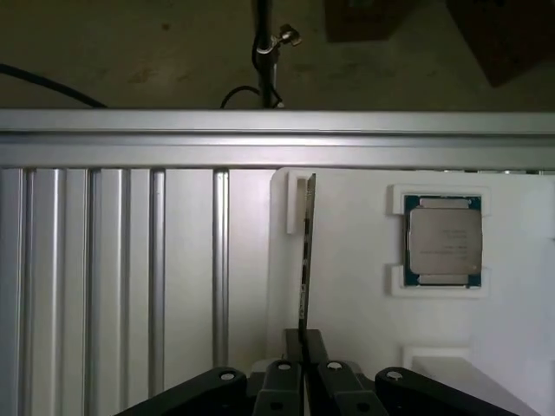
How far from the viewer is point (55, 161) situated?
21.0 cm

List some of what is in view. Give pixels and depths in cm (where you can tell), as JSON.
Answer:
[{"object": "ribbed aluminium table", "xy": [104, 259], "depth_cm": 21.0}, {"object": "ram", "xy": [305, 259]}, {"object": "white holder", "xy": [364, 302], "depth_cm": 20.3}, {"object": "processor", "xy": [443, 240], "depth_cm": 19.4}]

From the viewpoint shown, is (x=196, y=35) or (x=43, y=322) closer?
(x=43, y=322)

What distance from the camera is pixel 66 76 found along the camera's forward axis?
1070 mm

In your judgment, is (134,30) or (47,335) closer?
(47,335)

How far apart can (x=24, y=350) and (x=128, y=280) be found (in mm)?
76

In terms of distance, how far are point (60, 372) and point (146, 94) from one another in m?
1.019

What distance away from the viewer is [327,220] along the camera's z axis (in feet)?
0.676

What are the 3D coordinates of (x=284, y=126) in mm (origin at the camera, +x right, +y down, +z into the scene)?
(5, -54, 214)

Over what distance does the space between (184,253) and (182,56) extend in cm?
104.3

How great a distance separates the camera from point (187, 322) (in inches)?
8.28

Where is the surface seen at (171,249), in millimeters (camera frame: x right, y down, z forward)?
(-66, 23, 212)

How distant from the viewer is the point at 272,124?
21.4 centimetres

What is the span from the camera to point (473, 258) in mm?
193

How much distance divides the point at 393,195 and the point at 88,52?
47.78 inches

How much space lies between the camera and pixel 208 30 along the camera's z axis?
1092mm

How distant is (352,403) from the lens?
83 mm
